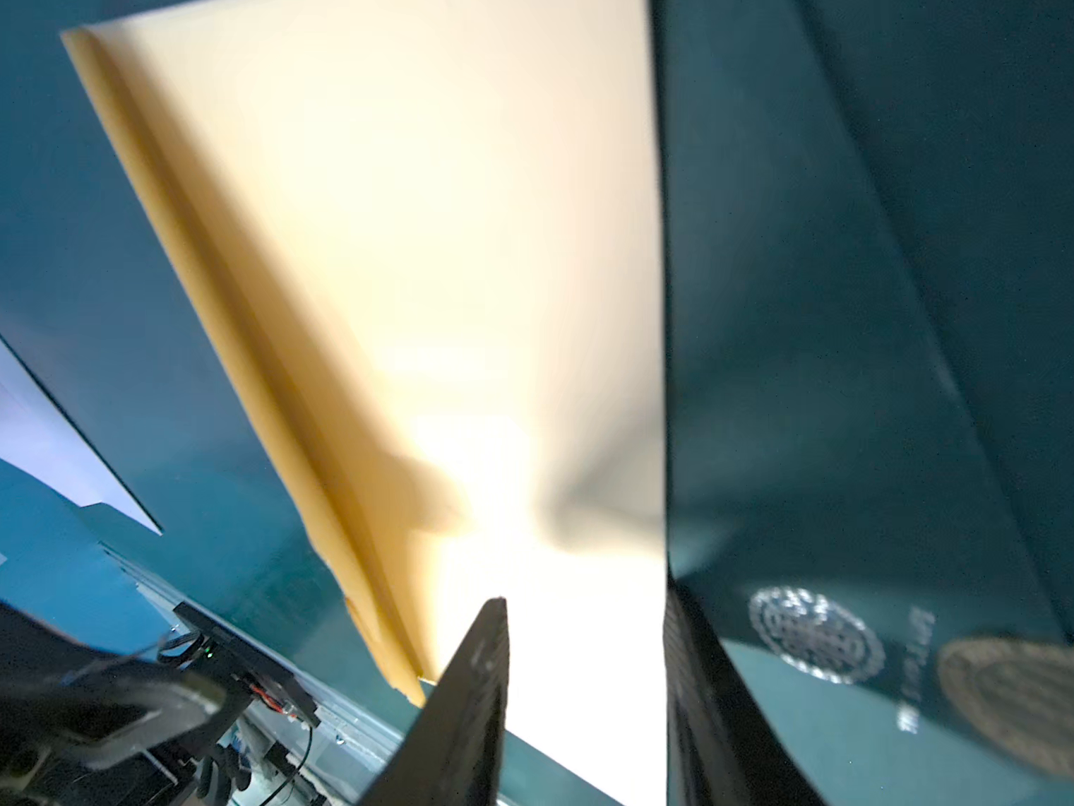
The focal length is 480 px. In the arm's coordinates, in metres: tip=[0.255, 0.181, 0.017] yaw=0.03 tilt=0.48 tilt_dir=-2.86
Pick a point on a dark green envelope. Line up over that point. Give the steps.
Dark green envelope: pixel (852, 403)
Where the gripper would land: (606, 576)
Offset right in the picture ≈ 0.033 m
Offset up in the picture ≈ 0.058 m
Picture right, in the arm's axes = (cos(yaw), sin(yaw)) = (cos(0.03), sin(0.03)) = (1.000, 0.030)
Picture up, in the arm's axes = (-sin(yaw), cos(yaw)) = (-0.030, 1.000)
Move = offset right × picture right + offset up × picture up = 0.033 × (1.000, 0.030) + 0.058 × (-0.030, 1.000) = (0.031, 0.059) m
Goal = tip + move = (0.255, 0.181) + (0.031, 0.059) = (0.286, 0.240) m
Distance to move = √(0.031² + 0.059²) = 0.067 m
Lined up before the move (within 0.02 m)? 0.067 ≥ 0.02, so no
